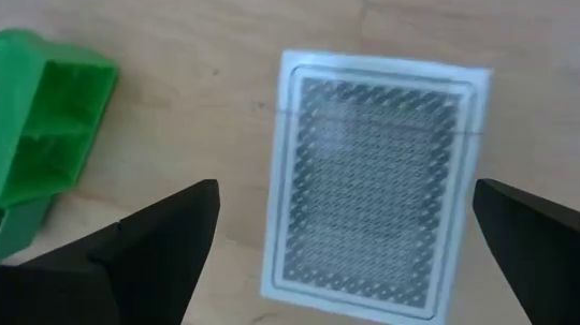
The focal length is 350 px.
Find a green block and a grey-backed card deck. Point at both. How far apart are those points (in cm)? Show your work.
Green block: at (27, 143), depth ≈ 13.2 cm
Grey-backed card deck: at (374, 185), depth ≈ 11.8 cm
Offset in the image plane ≈ 13.2 cm
Depth offset = 13.2 - 11.8 = 1.4 cm
Distance = √(offset in the image plane² + depth offset²) = √(13.2² + 1.4²) = 13.3 cm
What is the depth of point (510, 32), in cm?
12.1
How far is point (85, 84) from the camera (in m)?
0.142
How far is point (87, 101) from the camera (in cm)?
14.8
